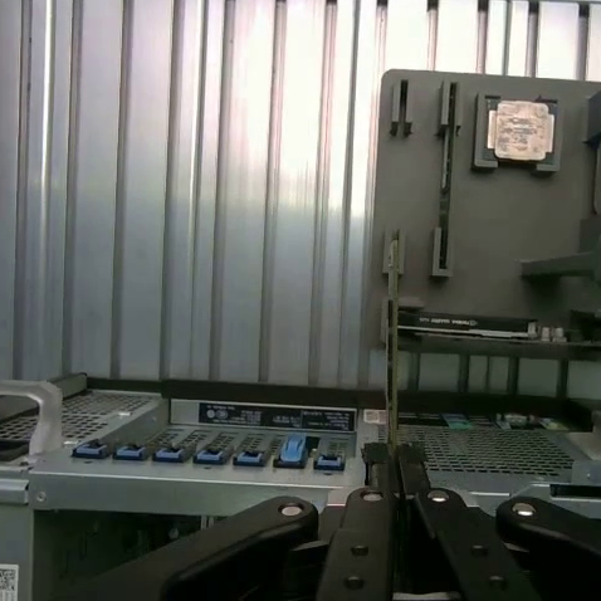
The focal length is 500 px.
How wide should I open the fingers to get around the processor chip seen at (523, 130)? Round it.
4 cm

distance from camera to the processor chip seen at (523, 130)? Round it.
37 cm

